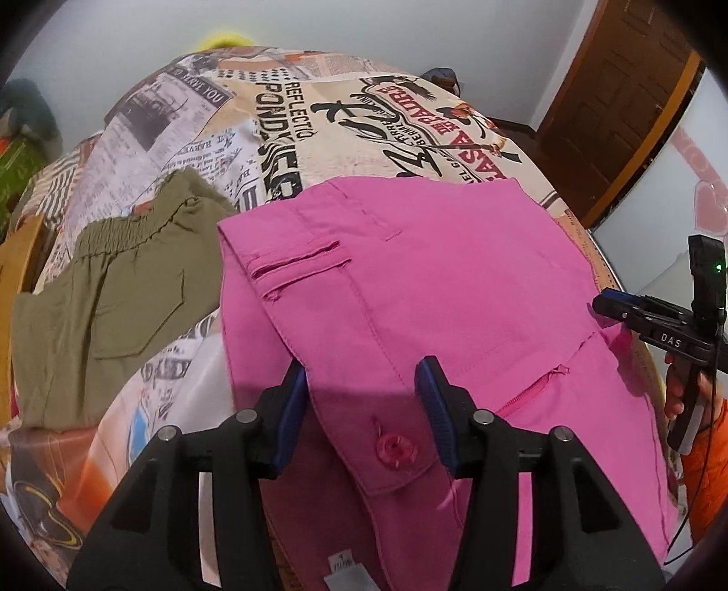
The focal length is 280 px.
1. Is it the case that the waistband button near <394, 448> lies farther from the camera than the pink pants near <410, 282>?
No
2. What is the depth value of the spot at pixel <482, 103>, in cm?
142.9 cm
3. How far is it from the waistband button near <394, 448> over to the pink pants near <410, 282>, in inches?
3.3 in
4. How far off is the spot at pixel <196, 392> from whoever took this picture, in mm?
102 mm
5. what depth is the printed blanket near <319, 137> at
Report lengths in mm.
225 mm
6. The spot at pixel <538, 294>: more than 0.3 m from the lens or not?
No
